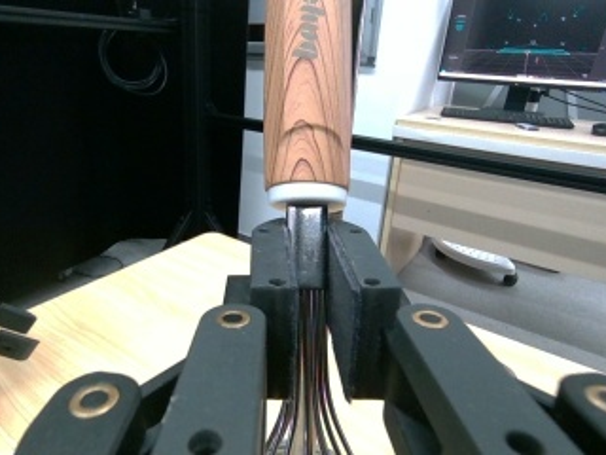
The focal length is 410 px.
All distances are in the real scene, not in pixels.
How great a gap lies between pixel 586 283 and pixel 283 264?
2298mm

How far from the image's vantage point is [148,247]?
188.0 centimetres

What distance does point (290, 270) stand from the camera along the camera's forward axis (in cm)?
8.5

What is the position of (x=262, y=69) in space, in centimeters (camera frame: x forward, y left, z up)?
(171.7, 17.4, 66.4)

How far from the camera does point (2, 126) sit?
120.9 centimetres

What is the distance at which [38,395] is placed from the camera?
0.41 metres

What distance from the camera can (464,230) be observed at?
4.968 feet

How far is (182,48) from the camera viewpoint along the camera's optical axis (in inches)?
58.42

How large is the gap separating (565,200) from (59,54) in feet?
5.48

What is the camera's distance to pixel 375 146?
1256mm

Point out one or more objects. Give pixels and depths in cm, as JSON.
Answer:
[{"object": "wooden-handled whisk", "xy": [307, 105], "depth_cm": 10.9}]

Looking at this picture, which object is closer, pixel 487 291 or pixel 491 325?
pixel 491 325

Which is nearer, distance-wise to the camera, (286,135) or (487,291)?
(286,135)

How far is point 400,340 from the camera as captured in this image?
0.07 metres

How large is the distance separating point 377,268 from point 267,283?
0.02 meters

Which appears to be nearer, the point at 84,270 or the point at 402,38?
the point at 402,38

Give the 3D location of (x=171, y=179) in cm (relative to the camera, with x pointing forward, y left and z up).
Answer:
(183.4, 60.2, 22.0)

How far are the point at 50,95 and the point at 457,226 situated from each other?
1.48 m
